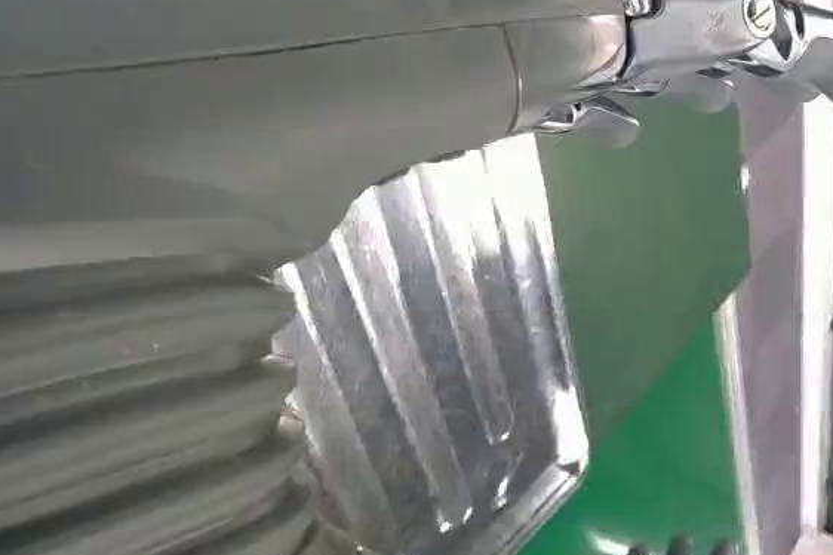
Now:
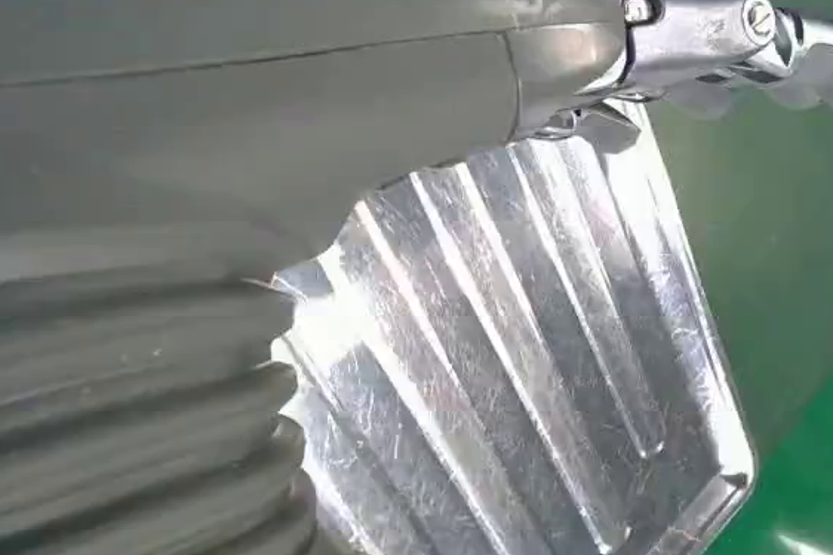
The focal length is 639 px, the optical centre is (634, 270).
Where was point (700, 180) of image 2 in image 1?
[565, 192]
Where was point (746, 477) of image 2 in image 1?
[578, 466]
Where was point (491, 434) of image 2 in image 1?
[354, 413]
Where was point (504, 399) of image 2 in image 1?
[370, 382]
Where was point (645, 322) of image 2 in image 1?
[507, 319]
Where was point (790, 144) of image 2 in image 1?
[647, 169]
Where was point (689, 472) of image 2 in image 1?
[529, 459]
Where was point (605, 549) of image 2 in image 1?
[446, 527]
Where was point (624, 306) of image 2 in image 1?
[490, 303]
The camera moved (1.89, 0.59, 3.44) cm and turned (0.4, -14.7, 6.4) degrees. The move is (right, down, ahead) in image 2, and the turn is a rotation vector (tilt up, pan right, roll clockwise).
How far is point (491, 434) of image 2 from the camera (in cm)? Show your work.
Match in image 1: (354, 413)
Lens distortion: small
With the camera's turn undone = (354, 413) rotated by (-0.4, 14.7, -6.4) degrees = (549, 427)
Parallax in x = 549 - 491 = 58 px
Pixels from centre = 549 - 634 = -85 px
Depth = (focal length * move right - pixels from centre * move ahead) / parallax = (639 * 1.89 - (-85) * 3.44) / 58 = (1207.71 - (-292.4)) / 58 = 1500.11 / 58 = 25.9 cm
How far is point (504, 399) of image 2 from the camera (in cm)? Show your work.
Match in image 1: (370, 382)
Lens distortion: small
With the camera's turn undone = (370, 382) rotated by (-0.4, 14.7, -6.4) degrees = (560, 397)
Parallax in x = 560 - 504 = 56 px
Pixels from centre = 560 - 634 = -74 px
Depth = (focal length * move right - pixels from centre * move ahead) / parallax = (639 * 1.89 - (-74) * 3.44) / 56 = (1207.71 - (-254.56)) / 56 = 1462.27 / 56 = 26.1 cm
